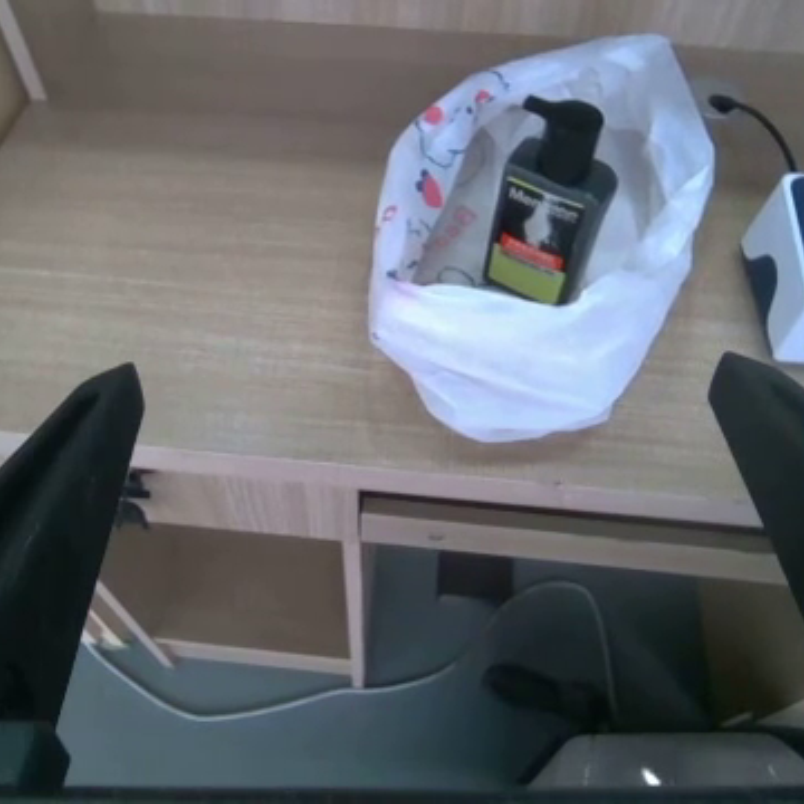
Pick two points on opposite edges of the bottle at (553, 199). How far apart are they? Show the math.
Real span: about 6.4 cm
Edge pixels: (500, 184), (603, 214)
Span in the image = sqrt((603 - 500)^2 + (214 - 184)^2) = 107 px
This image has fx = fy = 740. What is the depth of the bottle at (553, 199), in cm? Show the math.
Distance = focal length * real span / span in the image = 740 * 6.4 / 107 = 44.3 cm
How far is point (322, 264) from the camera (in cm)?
52.6
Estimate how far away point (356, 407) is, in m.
0.459
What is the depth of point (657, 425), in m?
0.458
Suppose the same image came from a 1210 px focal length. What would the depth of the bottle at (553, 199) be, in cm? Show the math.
Distance = focal length * real span / span in the image = 1210 * 6.4 / 107 = 72.4 cm
